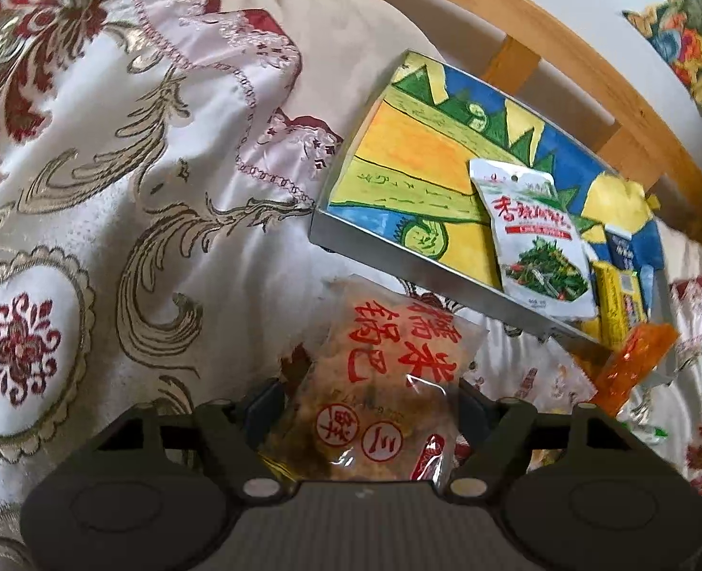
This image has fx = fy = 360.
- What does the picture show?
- A black gripper is over a clear snack bag with red Chinese writing on an ornate fabric, near a brightly painted box with small packets on it and a slatted rail behind.
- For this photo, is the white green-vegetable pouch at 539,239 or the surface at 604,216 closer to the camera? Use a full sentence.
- Between the white green-vegetable pouch at 539,239 and the surface at 604,216, the one closer to the camera is the white green-vegetable pouch at 539,239.
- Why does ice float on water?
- Ice floats because it is less dense than liquid water.
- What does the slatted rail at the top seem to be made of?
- It seems to be made of wood.
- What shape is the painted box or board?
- Rectangular
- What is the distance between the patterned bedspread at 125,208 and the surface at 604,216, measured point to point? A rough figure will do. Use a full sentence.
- A string stretched from the patterned bedspread at 125,208 to the surface at 604,216 would measure 45 centimetres.
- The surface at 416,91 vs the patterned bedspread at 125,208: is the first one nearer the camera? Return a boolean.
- false
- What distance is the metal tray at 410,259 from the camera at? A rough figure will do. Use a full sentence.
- Measured from the camera, the metal tray at 410,259 is 21 centimetres away.
